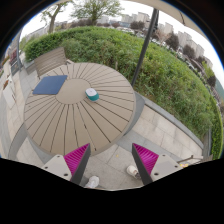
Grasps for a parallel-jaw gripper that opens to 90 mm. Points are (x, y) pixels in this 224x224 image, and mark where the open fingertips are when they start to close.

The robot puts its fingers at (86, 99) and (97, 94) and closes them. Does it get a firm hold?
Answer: Yes

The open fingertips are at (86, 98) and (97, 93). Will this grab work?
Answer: Yes

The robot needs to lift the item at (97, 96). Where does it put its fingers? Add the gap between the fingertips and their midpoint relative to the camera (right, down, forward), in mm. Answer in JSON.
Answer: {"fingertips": [[87, 100], [99, 95]], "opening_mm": 75, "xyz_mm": [-99, -73, 461]}

